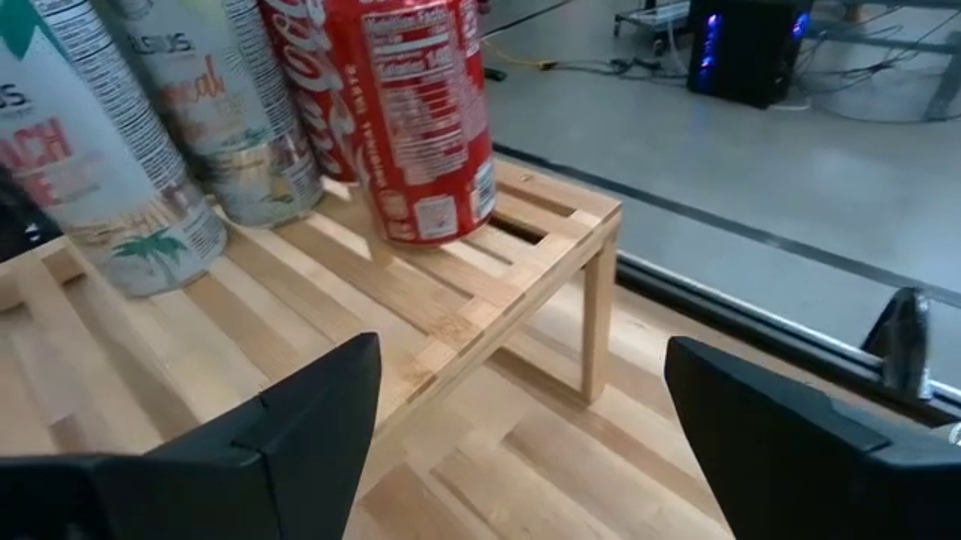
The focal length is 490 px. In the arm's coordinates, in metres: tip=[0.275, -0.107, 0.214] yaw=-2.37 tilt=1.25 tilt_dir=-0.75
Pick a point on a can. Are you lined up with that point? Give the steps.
Can: at (92, 158)
Where the gripper would land if it went straight down: (551, 486)
Offset right in the picture ≈ -0.160 m
Offset up in the picture ≈ 0.095 m
Picture right, in the arm's axes = (cos(yaw), sin(yaw)) = (cos(-2.37), sin(-2.37)) = (-0.717, -0.697)
Picture up, in the arm's axes = (-sin(yaw), cos(yaw)) = (0.697, -0.717)
Move = offset right * picture right + offset up * picture up = -0.160 * (-0.717, -0.697) + 0.095 * (0.697, -0.717) = (0.181, 0.043) m
New position = tip + move = (0.275, -0.107) + (0.181, 0.043) = (0.456, -0.064) m
Length of the move = sqrt(0.181^2 + 0.043^2) = 0.186 m
Lined up (within 0.02 m)? 0.186 >= 0.02, so no
